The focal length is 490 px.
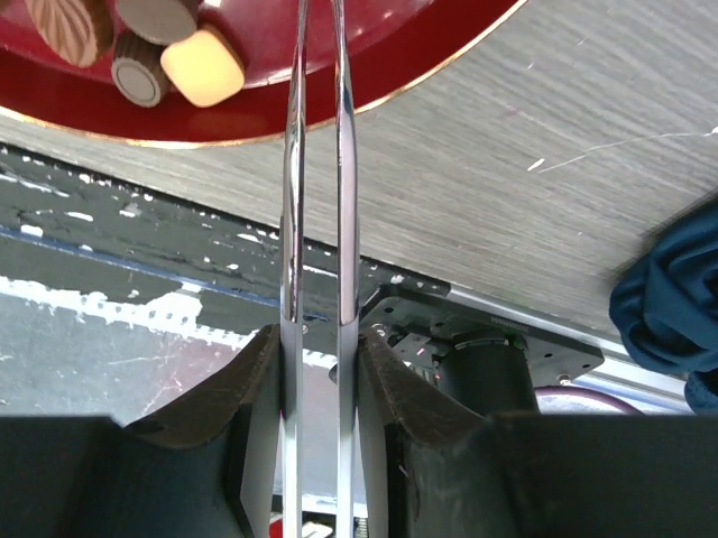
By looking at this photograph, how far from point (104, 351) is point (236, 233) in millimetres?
176

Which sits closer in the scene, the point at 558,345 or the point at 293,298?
the point at 293,298

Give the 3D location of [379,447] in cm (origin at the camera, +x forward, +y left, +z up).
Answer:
(8.2, -0.3, -3.0)

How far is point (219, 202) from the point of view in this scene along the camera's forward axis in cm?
25.5

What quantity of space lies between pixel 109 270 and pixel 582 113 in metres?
0.270

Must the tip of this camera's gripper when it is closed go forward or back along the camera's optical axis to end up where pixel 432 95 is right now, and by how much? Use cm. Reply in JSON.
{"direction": "forward", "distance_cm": 6.3}

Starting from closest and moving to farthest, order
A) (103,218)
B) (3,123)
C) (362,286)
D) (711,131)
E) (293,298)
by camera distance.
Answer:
(293,298)
(3,123)
(711,131)
(103,218)
(362,286)

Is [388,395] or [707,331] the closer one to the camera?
[388,395]

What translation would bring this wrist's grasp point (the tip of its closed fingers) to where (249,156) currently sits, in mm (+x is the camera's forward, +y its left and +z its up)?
(83, 40, 74)

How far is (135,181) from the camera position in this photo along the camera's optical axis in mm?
240

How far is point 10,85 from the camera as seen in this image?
177 millimetres

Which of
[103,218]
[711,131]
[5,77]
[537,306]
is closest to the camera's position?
[5,77]

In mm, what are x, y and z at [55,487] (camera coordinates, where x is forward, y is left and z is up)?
(30, 20, -14)

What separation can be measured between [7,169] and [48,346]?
0.572ft

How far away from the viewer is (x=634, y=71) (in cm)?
20.8

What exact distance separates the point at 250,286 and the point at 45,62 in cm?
16.6

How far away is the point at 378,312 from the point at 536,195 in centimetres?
12.4

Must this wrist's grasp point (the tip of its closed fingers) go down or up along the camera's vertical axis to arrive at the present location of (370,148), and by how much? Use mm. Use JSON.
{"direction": "up", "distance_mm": 77}

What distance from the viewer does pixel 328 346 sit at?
36.5 cm

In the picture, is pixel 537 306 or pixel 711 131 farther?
pixel 537 306

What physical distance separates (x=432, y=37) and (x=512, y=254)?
15.8 centimetres

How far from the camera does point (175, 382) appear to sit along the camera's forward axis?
1.335ft

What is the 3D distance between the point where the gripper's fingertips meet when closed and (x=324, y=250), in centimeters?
14.2

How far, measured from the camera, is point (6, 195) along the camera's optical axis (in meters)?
0.242

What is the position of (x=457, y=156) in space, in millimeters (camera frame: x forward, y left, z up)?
(238, -47, 54)

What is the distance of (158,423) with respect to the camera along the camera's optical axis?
0.237ft

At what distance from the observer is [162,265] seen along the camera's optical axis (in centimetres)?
29.1
